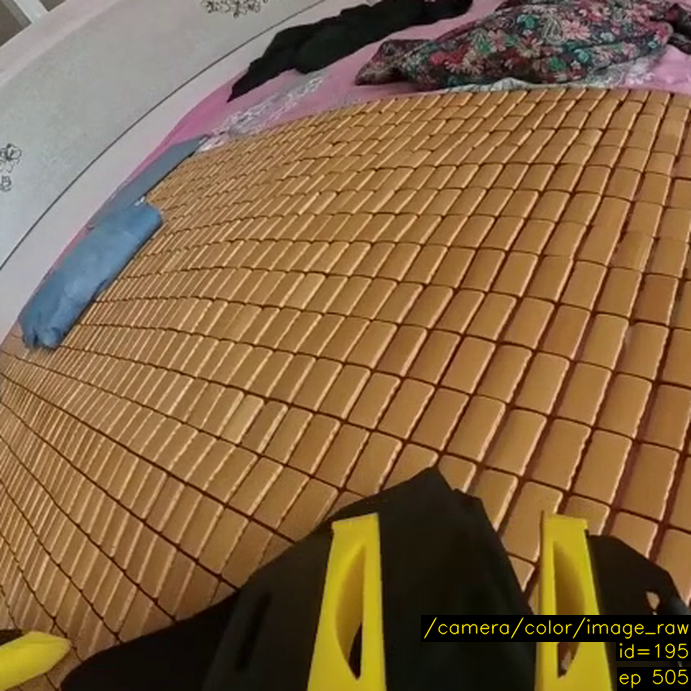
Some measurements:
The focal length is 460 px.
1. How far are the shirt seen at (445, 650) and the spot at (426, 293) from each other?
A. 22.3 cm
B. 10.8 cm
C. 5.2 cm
A
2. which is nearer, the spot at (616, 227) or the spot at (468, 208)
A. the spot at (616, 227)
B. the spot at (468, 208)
A
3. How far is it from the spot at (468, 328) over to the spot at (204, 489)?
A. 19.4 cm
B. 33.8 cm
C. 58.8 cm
A
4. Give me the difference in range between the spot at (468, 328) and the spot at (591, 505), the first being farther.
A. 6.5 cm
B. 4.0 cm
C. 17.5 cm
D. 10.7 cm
D
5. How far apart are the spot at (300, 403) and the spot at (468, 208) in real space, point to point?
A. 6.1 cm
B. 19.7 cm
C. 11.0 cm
B
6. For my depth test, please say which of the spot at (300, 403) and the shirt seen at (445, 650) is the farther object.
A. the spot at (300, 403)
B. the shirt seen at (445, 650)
A
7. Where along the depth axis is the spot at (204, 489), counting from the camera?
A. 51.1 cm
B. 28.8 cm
B
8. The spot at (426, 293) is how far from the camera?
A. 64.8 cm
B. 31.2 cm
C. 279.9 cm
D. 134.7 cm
B
